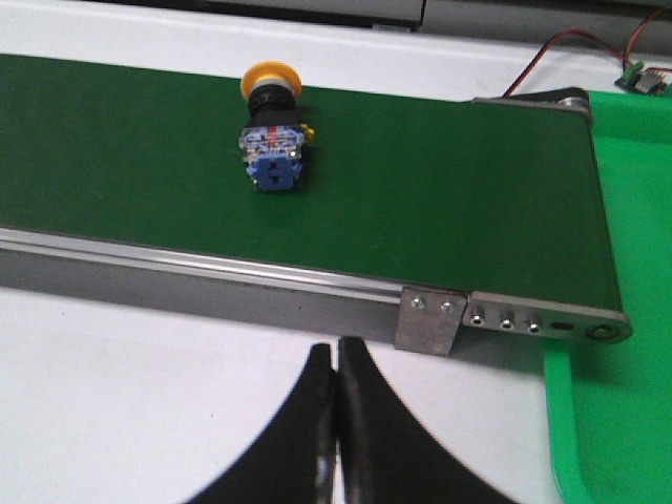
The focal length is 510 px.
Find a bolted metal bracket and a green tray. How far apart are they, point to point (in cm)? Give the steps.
Bolted metal bracket: at (431, 321), depth ≈ 29.2 cm
Green tray: at (621, 421), depth ≈ 29.0 cm
Offset in the image plane ≈ 11.9 cm
Depth offset = 29.2 − 29.0 = 0.2 cm
Distance = √(offset in the image plane² + depth offset²) = √(11.9² + 0.2²) = 11.9 cm
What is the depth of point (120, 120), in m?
0.346
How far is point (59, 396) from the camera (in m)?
0.318
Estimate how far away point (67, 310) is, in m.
0.351
